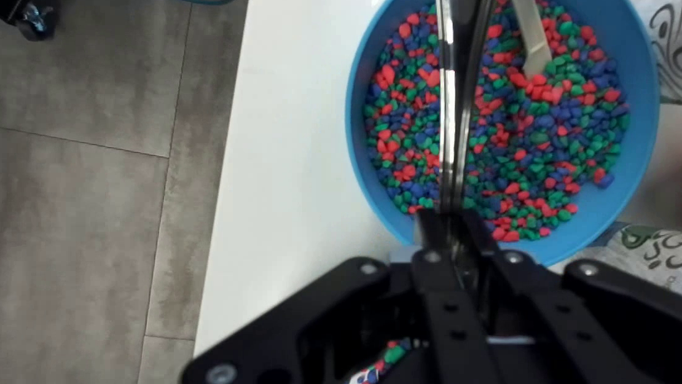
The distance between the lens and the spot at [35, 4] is 99.0 cm.
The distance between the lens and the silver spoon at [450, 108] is 15.3 cm.
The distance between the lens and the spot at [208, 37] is 106.0 cm.
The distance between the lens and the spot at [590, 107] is 25.1 cm.
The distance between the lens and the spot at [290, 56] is 27.8 cm.
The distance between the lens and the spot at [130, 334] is 114.3 cm.
